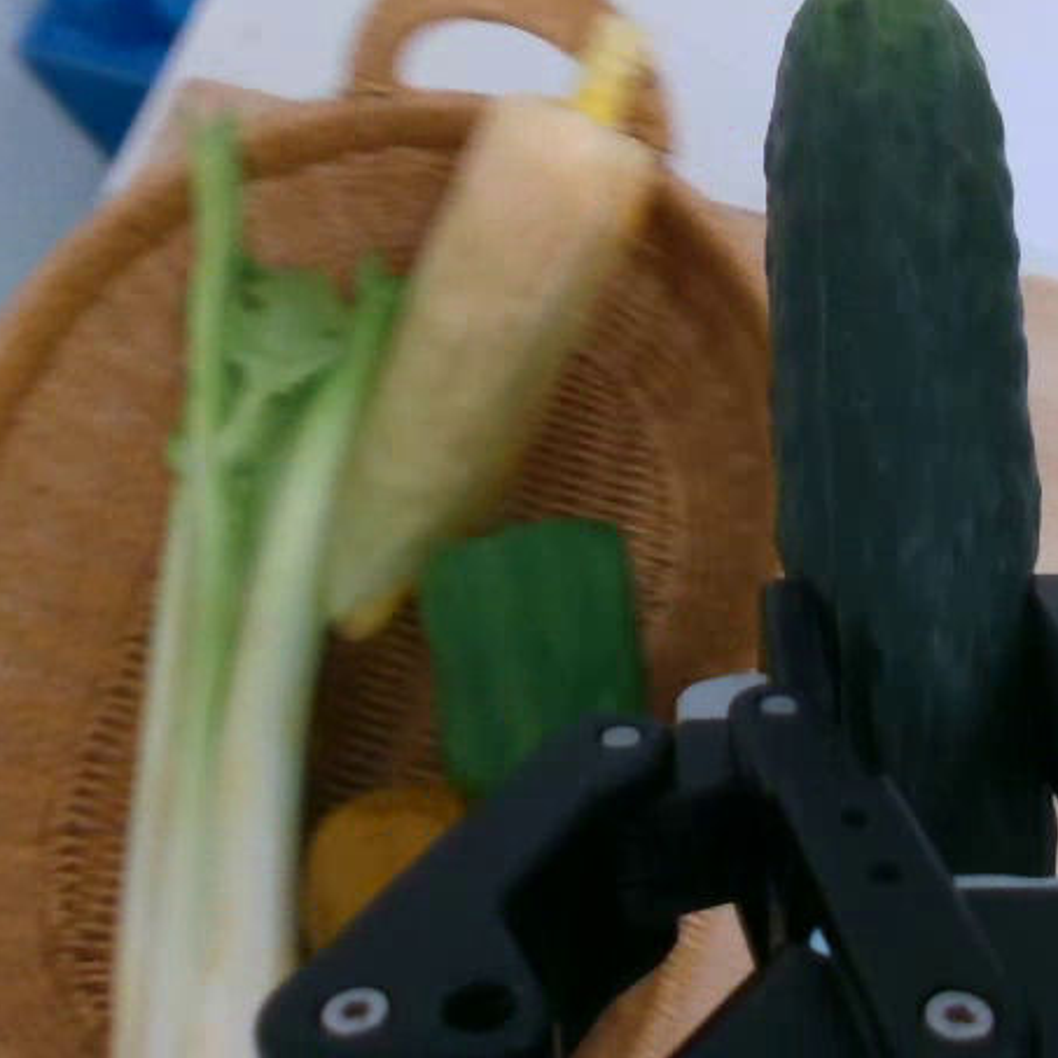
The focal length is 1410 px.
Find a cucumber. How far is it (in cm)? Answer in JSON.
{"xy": [900, 384], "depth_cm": 18.2}
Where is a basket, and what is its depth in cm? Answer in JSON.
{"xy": [50, 641], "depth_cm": 46.2}
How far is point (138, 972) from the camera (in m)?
0.41
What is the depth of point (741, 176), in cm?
54.3
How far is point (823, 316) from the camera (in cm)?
18.8
